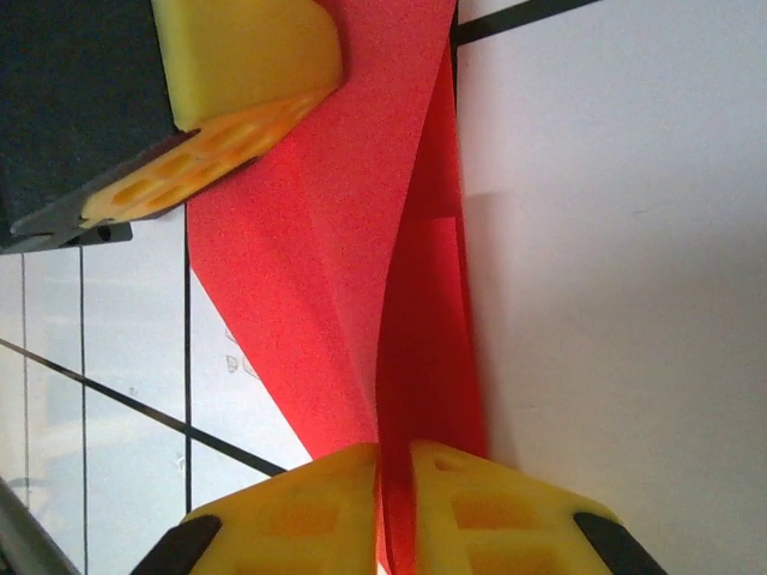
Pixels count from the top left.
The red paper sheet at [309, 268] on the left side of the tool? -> Yes
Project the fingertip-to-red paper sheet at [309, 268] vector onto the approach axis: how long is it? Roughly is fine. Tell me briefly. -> Around 36 mm to go.
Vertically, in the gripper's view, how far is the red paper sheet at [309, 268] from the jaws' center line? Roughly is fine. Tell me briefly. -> You need 27 mm up.
